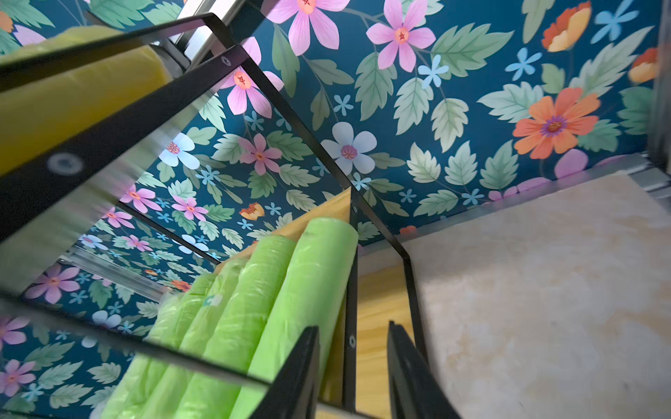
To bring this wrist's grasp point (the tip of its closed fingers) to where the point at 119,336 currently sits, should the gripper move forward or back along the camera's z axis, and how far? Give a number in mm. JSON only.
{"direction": "back", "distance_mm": 18}

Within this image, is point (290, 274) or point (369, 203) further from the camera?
point (369, 203)

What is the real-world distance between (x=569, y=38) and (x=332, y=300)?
32.9cm

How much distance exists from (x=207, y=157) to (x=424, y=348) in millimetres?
426

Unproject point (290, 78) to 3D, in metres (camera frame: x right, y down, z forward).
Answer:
(-0.071, -0.149, 0.297)

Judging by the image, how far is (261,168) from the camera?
40.3 centimetres

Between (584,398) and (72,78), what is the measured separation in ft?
1.32

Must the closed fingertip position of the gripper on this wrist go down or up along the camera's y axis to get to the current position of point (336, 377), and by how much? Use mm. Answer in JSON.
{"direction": "down", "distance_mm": 55}

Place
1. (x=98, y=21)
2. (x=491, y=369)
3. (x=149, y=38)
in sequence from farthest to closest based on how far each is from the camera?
(x=98, y=21), (x=491, y=369), (x=149, y=38)

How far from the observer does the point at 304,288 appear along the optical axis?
0.16m

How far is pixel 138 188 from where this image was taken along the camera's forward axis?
47.4 cm

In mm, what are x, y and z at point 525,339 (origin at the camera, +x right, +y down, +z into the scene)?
(188, 133, 247)

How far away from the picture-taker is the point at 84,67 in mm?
113

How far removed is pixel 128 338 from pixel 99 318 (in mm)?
914

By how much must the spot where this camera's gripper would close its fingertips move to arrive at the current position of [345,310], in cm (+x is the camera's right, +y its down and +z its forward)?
(-0.1, 2.4, 8.2)

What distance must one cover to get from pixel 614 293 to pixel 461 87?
0.822 ft

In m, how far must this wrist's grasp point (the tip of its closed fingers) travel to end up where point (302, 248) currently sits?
0.10

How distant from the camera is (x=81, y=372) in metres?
0.63

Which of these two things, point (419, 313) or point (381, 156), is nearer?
point (419, 313)

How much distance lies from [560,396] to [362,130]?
13.10 inches

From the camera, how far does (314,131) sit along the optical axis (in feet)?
1.13

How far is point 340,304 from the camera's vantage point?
173mm

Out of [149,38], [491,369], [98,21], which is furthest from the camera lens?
[98,21]

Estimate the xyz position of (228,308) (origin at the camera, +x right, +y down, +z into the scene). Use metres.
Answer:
(-0.100, 0.082, 0.198)

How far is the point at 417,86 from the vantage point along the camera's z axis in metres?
0.29

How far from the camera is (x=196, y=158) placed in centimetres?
40.5

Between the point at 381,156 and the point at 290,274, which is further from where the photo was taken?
the point at 381,156
